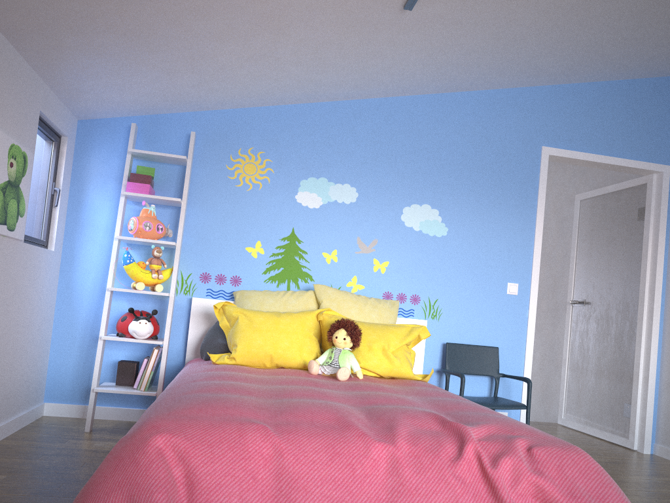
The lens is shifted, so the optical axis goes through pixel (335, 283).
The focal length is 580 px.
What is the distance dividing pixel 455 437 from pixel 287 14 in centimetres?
197

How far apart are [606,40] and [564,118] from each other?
0.78m

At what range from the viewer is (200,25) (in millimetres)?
2622

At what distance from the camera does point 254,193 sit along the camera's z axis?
381 cm

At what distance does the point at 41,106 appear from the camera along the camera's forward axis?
3.01 metres

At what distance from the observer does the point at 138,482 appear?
1.53m

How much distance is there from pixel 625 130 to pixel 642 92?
33cm

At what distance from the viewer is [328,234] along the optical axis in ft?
12.7

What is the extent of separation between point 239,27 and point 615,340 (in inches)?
144

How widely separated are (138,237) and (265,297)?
84 centimetres

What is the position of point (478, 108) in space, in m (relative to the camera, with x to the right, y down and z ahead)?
(1.01, -1.23, 4.09)

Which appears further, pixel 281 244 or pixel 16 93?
pixel 281 244

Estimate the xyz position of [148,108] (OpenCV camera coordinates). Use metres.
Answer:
(-1.16, -1.09, 3.60)

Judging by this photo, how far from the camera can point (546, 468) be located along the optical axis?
5.90ft

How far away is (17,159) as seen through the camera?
2.73 metres

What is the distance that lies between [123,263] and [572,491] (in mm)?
2648

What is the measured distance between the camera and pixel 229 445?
1682 millimetres

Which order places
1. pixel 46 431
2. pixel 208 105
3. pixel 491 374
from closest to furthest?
pixel 46 431, pixel 208 105, pixel 491 374

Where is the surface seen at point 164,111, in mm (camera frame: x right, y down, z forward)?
(-1082, -1094, 3679)

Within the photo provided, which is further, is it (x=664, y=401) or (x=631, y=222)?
(x=631, y=222)

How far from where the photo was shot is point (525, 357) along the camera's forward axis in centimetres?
407

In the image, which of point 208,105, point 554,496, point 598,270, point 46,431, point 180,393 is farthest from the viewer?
point 598,270

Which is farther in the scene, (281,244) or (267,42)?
(281,244)
